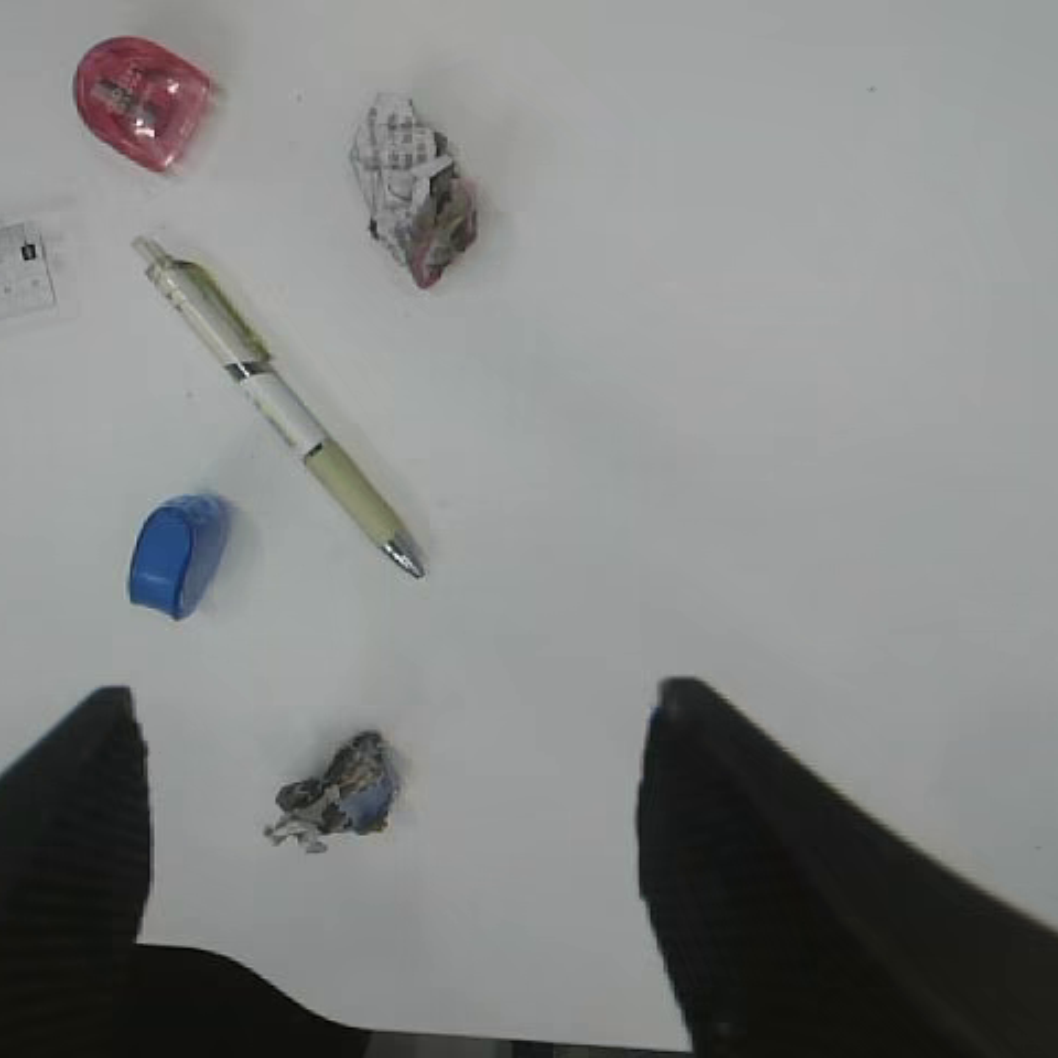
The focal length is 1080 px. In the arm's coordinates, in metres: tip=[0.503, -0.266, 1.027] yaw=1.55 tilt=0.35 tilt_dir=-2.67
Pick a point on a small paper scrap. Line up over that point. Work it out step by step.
Small paper scrap: pixel (417, 192)
Spot straight below the gripper: (498, 479)
Error right in the image ≈ -0.027 m
Error up in the image ≈ 0.093 m
Image right, in the arm's axes = (cos(yaw), sin(yaw)) = (cos(1.55), sin(1.55)) = (0.021, 1.000)
Image up, in the arm's axes = (-sin(yaw), cos(yaw)) = (-1.000, 0.021)
Move = error right × image right + error up × image up = -0.027 × (0.021, 1.000) + 0.093 × (-1.000, 0.021) = (-0.094, -0.025) m
New position = tip + move = (0.503, -0.266) + (-0.094, -0.025) = (0.409, -0.291) m
Length of the move = √((-0.094)² + (-0.025)²) = 0.097 m
Lined up already (within 0.02 m)? 0.097 ≥ 0.02, so no
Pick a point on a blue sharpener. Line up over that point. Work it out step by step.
Blue sharpener: pixel (181, 541)
Spot straight below the gripper: (498, 479)
Error right in the image ≈ -0.097 m
Error up in the image ≈ -0.016 m
Image right, in the arm's axes = (cos(yaw), sin(yaw)) = (cos(1.55), sin(1.55)) = (0.021, 1.000)
Image up, in the arm's axes = (-sin(yaw), cos(yaw)) = (-1.000, 0.021)
Move = error right × image right + error up × image up = -0.097 × (0.021, 1.000) + (-0.016) × (-1.000, 0.021) = (0.014, -0.097) m
New position = tip + move = (0.503, -0.266) + (0.014, -0.097) = (0.517, -0.363) m
Length of the move = √(0.014² + (-0.097)²) = 0.098 m
Lined up already (within 0.02 m)? 0.098 ≥ 0.02, so no
